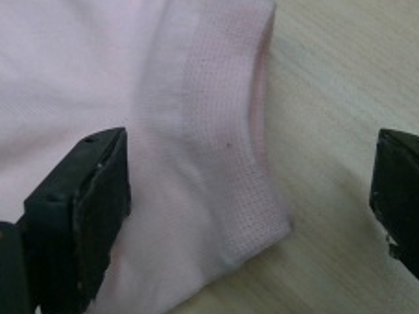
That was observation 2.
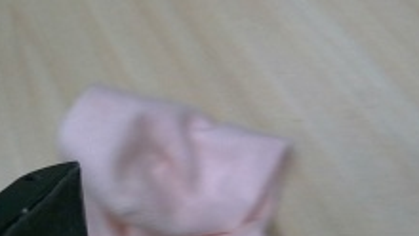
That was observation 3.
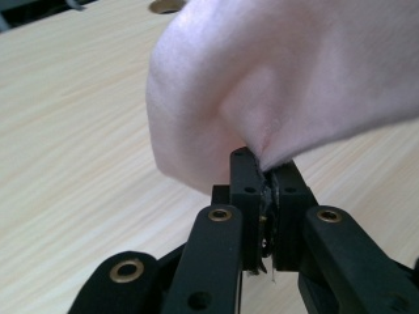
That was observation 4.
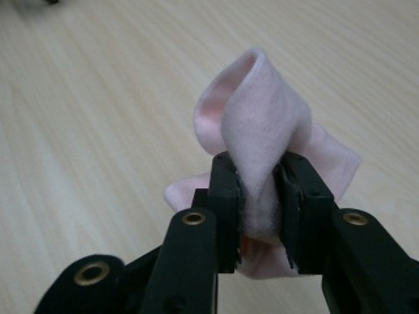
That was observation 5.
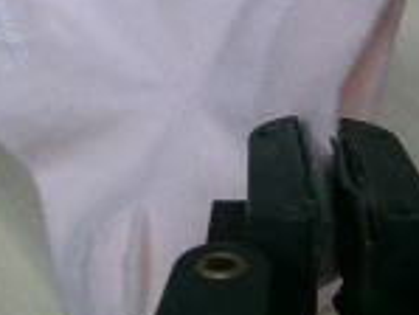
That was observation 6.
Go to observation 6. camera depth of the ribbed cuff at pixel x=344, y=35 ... 106 mm.
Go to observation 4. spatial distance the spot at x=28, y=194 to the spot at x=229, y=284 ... 200 mm.
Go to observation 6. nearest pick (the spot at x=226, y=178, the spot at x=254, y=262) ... The spot at x=254, y=262.
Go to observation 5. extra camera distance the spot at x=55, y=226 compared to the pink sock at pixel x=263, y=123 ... 123 mm.
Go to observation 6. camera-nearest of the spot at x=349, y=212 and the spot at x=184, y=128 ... The spot at x=349, y=212.
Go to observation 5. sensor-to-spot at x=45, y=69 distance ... 265 mm.
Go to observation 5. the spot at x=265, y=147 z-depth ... 79 mm.
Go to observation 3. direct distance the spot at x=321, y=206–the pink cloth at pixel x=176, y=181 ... 60 mm.
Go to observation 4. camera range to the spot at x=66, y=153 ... 226 mm.
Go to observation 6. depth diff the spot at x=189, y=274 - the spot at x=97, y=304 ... -35 mm.
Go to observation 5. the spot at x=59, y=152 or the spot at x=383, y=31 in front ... The spot at x=59, y=152.
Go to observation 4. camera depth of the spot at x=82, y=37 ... 337 mm.
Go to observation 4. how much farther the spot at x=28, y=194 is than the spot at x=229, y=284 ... 154 mm.
